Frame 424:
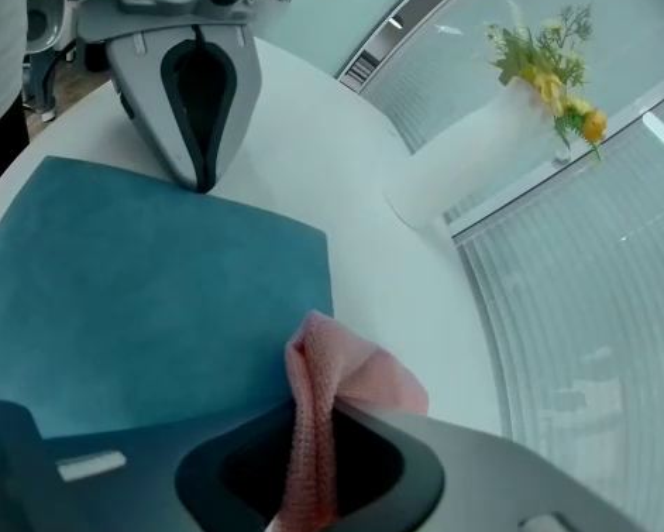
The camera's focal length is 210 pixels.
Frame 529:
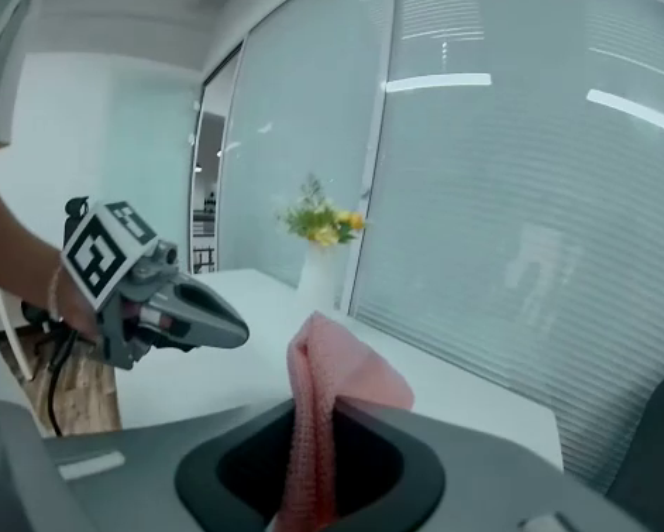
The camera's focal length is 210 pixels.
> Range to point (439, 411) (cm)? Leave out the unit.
32
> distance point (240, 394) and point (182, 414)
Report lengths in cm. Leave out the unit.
10
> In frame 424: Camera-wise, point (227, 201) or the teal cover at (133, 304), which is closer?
teal cover at (133, 304)
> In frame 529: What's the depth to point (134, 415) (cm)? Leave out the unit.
20
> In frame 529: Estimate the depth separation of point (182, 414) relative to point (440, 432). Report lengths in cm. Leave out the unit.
17
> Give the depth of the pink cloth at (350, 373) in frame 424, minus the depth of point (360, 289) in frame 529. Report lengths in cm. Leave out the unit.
-56
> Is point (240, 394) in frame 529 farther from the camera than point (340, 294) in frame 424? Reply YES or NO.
YES
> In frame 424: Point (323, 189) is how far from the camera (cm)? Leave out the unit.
22
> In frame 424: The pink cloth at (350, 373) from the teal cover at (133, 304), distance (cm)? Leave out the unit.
12
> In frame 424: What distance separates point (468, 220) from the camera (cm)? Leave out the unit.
43
